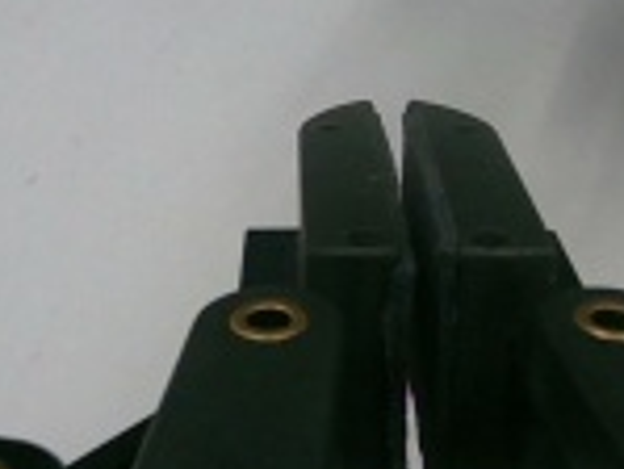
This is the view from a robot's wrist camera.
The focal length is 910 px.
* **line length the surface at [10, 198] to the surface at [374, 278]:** 197 millimetres
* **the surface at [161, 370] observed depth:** 223 millimetres
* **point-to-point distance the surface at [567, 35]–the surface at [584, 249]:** 78 millimetres
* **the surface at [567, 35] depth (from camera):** 274 millimetres
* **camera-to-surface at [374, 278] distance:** 85 millimetres
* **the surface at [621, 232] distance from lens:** 233 millimetres
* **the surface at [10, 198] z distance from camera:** 259 millimetres
